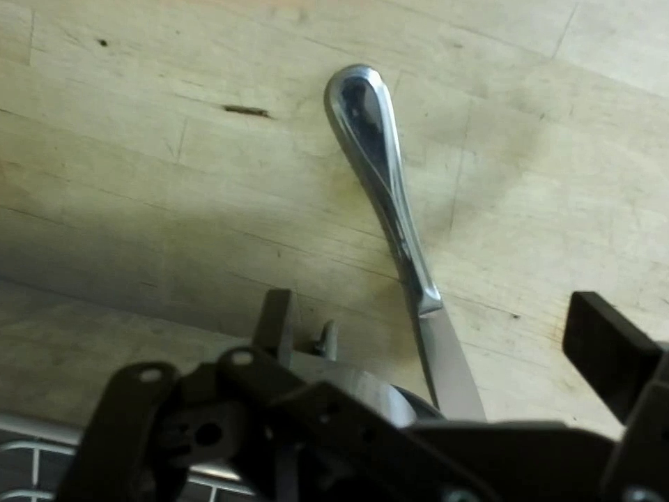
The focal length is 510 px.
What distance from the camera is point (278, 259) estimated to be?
0.832 ft

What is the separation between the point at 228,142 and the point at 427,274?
0.369 feet

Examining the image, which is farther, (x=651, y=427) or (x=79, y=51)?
(x=79, y=51)

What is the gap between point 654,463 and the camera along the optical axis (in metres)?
0.077

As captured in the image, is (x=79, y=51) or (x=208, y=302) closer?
(x=79, y=51)

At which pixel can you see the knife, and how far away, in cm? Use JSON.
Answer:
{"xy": [399, 231], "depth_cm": 24.0}

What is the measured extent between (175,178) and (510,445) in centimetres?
19.6

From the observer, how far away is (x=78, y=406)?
149 millimetres

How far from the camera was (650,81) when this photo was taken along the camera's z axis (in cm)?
21.8

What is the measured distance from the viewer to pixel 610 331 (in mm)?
134

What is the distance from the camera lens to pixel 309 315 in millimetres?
264

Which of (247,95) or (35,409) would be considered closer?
(35,409)

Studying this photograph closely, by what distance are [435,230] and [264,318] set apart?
0.132 meters

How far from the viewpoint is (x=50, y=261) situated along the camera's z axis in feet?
0.847

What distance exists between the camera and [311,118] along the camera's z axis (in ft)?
0.750

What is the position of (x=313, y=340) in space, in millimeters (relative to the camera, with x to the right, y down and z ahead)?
(-11, 47, 269)

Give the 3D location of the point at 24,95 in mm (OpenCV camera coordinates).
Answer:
(-139, -70, 229)

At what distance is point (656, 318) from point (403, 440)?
0.230 metres
